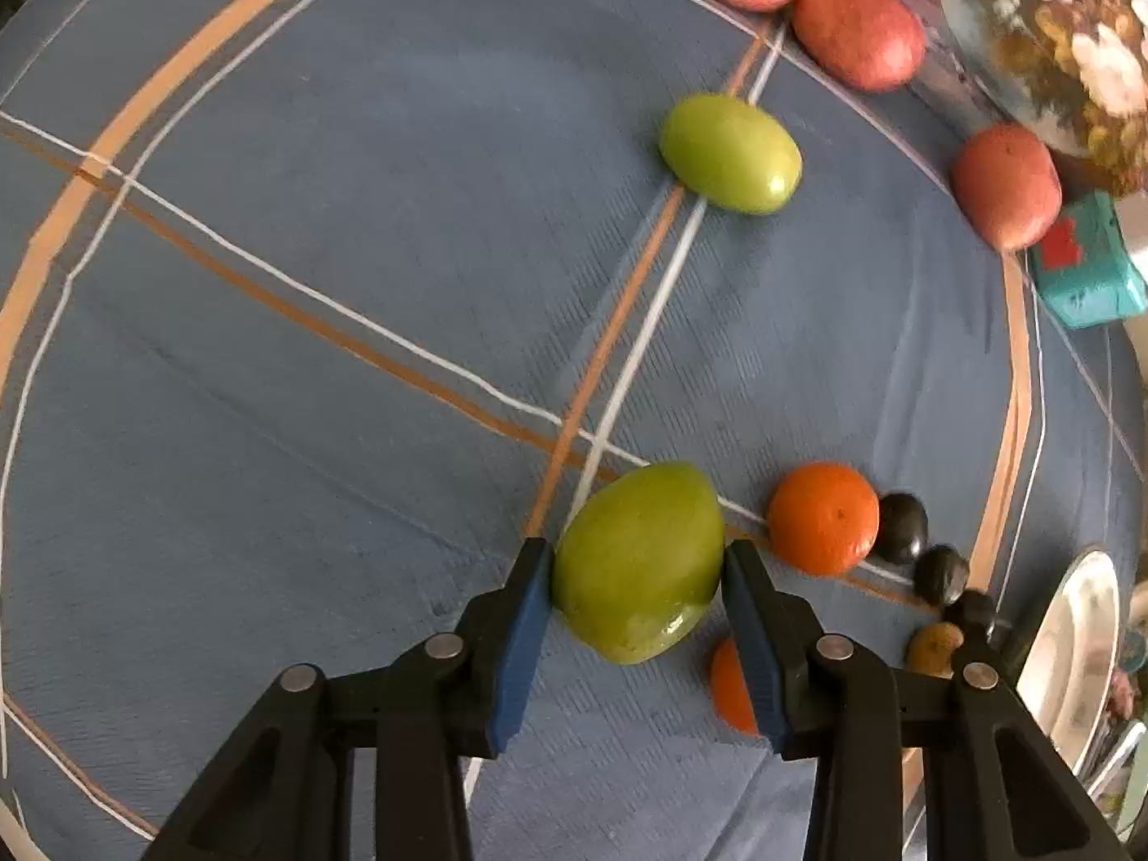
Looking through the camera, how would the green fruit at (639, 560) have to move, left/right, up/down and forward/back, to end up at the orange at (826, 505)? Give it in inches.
right 2.2, up 0.1, forward 1.5

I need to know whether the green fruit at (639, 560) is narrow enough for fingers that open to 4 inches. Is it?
yes

